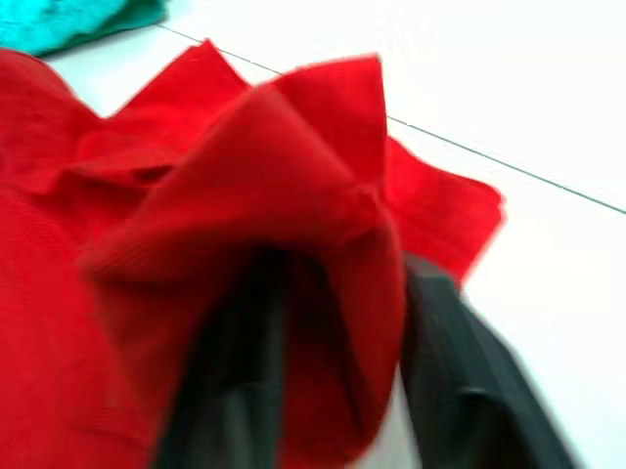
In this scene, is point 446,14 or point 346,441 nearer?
point 346,441

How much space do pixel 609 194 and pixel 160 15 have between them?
284 mm

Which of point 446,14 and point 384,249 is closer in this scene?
point 384,249

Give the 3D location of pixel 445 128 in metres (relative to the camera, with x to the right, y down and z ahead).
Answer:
(0.061, -0.048, 0.178)

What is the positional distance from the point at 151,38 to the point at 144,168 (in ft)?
0.57

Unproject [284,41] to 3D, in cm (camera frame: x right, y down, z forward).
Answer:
(-1.9, -11.8, 23.9)

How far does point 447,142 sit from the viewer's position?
173 mm

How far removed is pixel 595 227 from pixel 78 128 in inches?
8.44

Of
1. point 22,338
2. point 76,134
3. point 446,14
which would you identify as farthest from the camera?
point 446,14

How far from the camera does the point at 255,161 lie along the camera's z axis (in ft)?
0.21

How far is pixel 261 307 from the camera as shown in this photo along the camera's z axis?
0.07 meters

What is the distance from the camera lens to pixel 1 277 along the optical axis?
136 mm

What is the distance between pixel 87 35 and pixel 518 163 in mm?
271

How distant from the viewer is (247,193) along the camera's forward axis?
6.5cm

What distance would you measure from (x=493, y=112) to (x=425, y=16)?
9.6 cm

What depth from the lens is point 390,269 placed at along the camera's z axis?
0.224 feet

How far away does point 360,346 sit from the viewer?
0.241ft

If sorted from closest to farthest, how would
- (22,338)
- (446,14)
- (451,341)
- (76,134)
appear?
(451,341), (22,338), (76,134), (446,14)

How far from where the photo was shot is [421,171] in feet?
0.47

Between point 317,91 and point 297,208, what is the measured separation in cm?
2.7

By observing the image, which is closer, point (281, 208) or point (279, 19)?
point (281, 208)

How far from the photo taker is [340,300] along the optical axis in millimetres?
75

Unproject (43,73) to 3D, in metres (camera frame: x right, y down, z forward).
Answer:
(-0.128, -0.074, 0.179)
